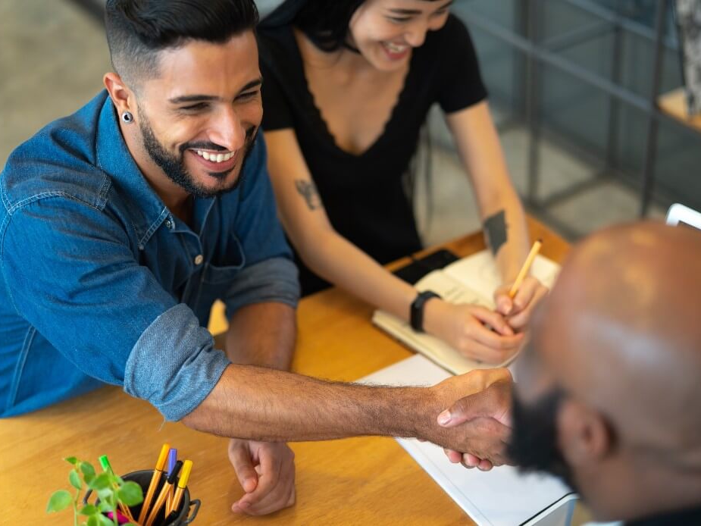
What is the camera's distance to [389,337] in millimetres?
1589

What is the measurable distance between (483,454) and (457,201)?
2277 mm

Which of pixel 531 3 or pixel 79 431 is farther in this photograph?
pixel 531 3

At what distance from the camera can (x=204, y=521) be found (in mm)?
1247

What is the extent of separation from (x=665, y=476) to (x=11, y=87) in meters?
4.31

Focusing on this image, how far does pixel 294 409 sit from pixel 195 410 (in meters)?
0.14

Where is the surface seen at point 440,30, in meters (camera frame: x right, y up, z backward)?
(0.18, 0.48, -1.83)

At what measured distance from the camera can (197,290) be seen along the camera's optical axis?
1.57m

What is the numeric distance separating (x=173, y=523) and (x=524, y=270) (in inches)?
28.4

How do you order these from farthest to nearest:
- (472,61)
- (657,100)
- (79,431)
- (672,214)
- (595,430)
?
(657,100) > (472,61) > (79,431) > (672,214) > (595,430)

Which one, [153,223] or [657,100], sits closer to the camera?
[153,223]

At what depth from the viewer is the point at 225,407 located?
1229mm

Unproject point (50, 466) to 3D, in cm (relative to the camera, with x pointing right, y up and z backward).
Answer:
(-44, -30, -134)

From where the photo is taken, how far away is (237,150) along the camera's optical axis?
4.38 feet

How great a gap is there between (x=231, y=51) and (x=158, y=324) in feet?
1.26

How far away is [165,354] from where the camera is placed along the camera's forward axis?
3.97 ft

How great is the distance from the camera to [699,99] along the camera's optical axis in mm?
2559

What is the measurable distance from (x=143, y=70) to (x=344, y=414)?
1.79ft

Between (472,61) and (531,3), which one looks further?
(531,3)

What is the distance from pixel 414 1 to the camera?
1591 mm

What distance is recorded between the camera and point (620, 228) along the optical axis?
75 cm

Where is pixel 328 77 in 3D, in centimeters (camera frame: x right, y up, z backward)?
(-4, 37, -181)

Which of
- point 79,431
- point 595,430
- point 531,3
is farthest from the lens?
point 531,3
